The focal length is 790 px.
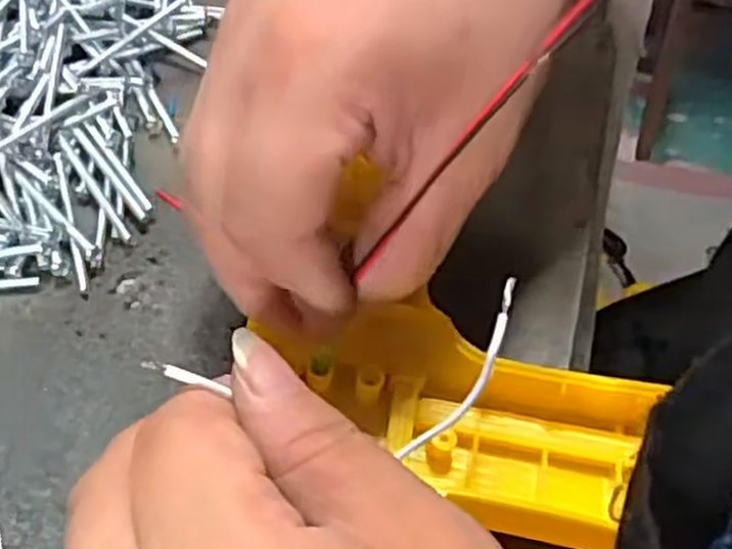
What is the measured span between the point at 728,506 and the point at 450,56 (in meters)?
0.116

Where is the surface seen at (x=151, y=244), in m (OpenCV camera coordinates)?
(-0.074, -0.010, 0.263)

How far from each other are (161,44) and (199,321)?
144 millimetres

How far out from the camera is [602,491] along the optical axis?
23.0 centimetres

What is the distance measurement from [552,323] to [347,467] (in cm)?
13.8

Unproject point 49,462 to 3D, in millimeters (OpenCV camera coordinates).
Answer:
(-94, 56, 217)

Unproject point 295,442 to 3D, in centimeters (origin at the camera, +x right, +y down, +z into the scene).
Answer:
(-1.4, 3.3, 15.0)

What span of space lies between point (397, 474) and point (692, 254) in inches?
51.05

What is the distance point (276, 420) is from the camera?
153mm

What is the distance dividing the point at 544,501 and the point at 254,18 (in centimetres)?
14.9

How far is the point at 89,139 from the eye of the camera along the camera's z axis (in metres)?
0.286

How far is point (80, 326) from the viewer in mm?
242

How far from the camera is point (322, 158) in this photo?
0.169m

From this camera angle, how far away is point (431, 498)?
0.465ft

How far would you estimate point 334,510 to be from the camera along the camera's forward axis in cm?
14.2

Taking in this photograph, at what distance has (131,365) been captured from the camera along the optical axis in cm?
23.5

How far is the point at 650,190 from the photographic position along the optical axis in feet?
4.652
